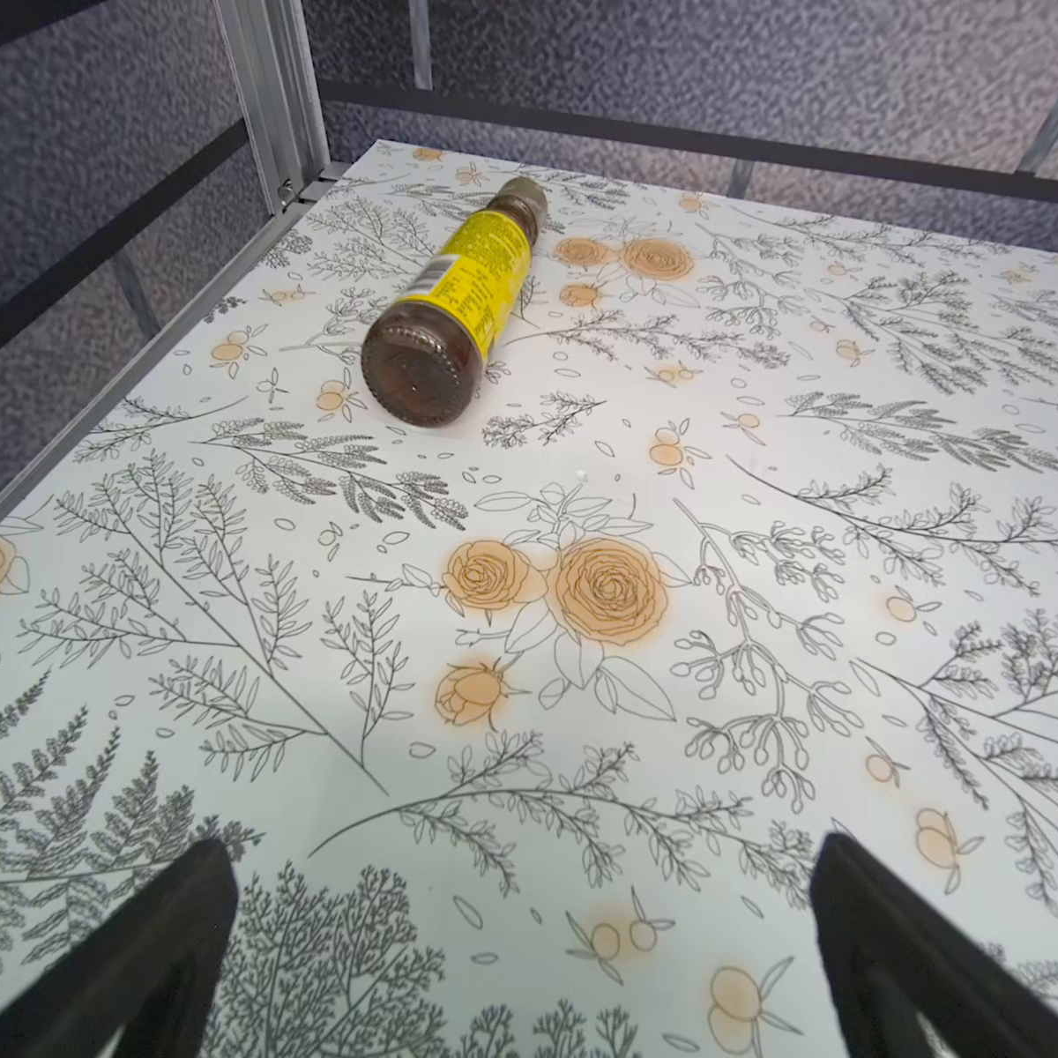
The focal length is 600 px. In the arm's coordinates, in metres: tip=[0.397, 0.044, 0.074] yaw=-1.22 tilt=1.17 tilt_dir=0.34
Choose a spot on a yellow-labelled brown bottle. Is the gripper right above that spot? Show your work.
Yellow-labelled brown bottle: at (430, 336)
Where the gripper would land: (505, 927)
Error right in the image ~ -0.028 m
Error up in the image ~ 0.157 m
Image right, in the arm's axes = (cos(yaw), sin(yaw)) = (cos(-1.22), sin(-1.22)) = (0.344, -0.939)
Image up, in the arm's axes = (-sin(yaw), cos(yaw)) = (0.939, 0.344)
Move = error right * image right + error up * image up = -0.028 * (0.344, -0.939) + 0.157 * (0.939, 0.344) = (0.138, 0.080) m
Target = tip + move = (0.397, 0.044) + (0.138, 0.080) = (0.535, 0.124) m
Distance to move = sqrt(0.138**2 + 0.080**2) = 0.160 m
Lined up (within 0.02 m)? 0.160 >= 0.02, so no
